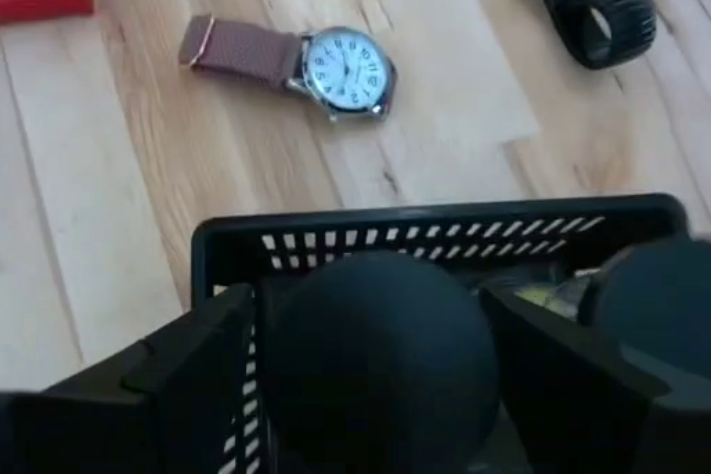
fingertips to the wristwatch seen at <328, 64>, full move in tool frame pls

Left: 0.9 centimeters, up: 5.3 centimeters and forward: 10.4 centimeters.

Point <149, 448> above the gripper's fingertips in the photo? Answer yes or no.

No.

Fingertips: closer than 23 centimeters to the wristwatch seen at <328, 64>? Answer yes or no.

Yes.

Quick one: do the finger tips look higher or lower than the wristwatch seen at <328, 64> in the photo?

Lower.

